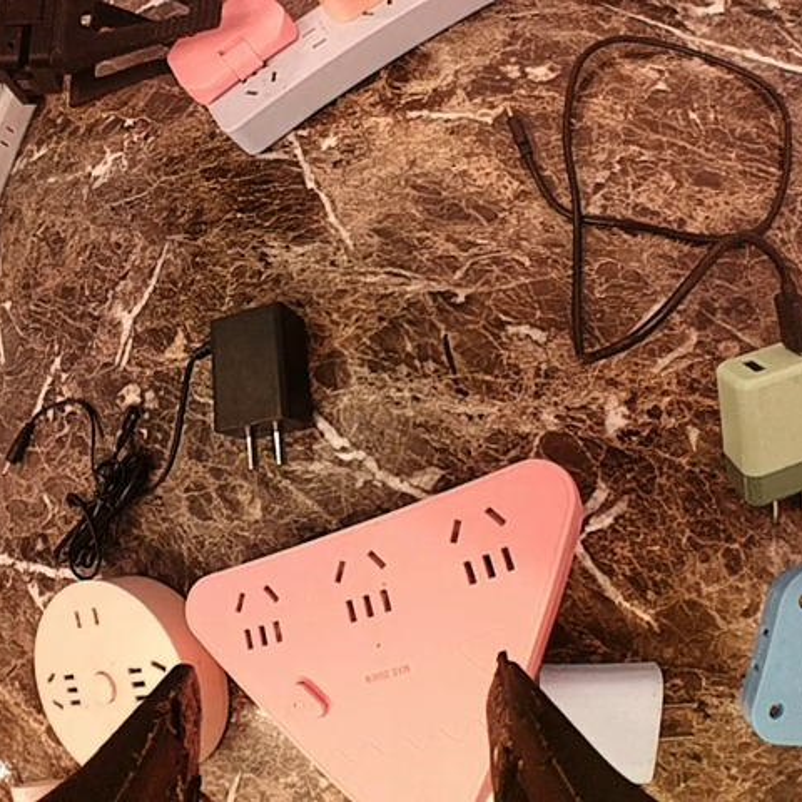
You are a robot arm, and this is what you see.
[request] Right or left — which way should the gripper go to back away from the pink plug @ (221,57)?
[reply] right
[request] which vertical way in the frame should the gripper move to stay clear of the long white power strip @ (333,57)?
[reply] down
